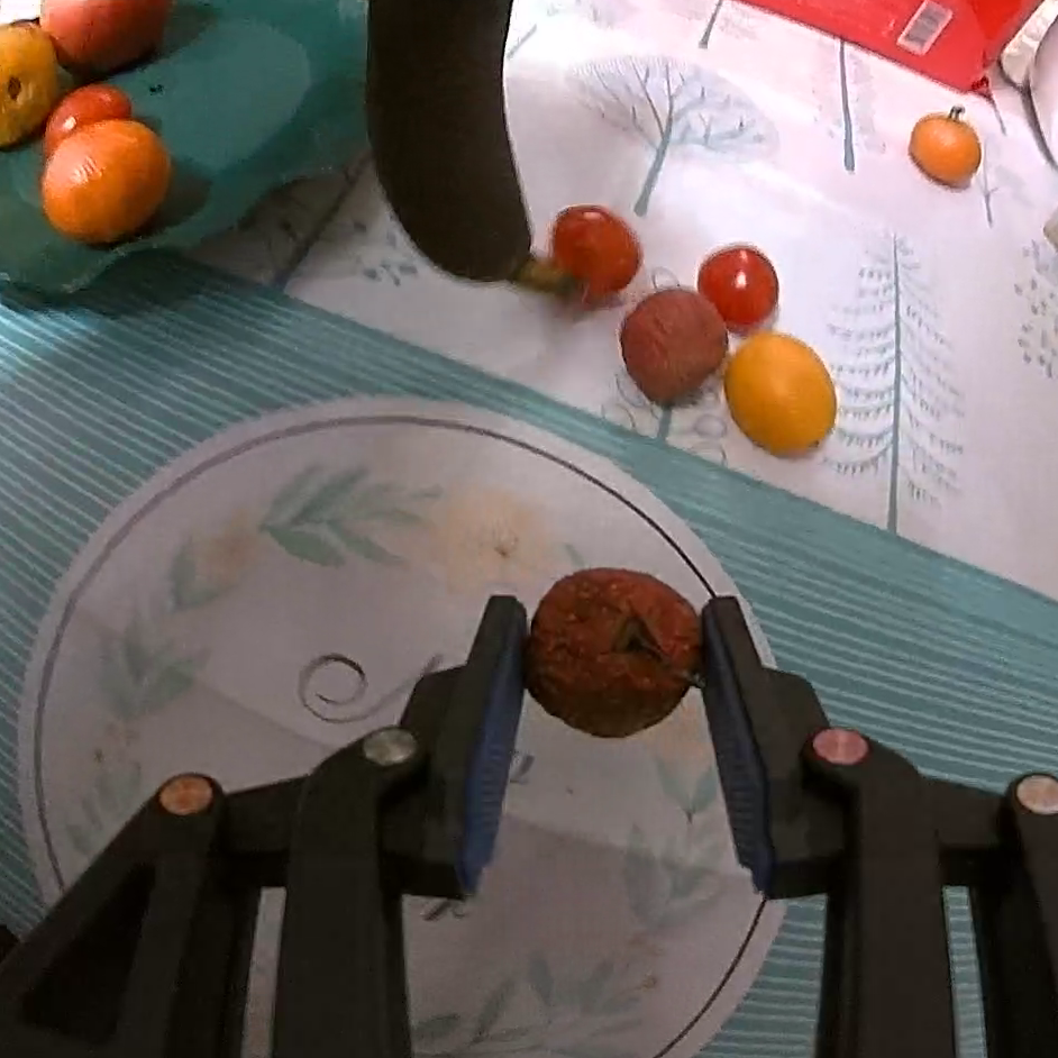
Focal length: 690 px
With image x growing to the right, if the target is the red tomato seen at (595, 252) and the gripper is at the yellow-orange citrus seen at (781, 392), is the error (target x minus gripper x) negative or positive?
negative
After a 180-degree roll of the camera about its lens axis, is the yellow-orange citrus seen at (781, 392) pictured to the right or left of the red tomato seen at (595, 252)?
left
